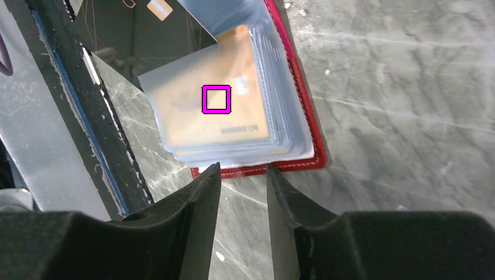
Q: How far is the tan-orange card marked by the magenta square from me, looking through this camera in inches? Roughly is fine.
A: 5
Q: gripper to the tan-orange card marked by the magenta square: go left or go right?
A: left
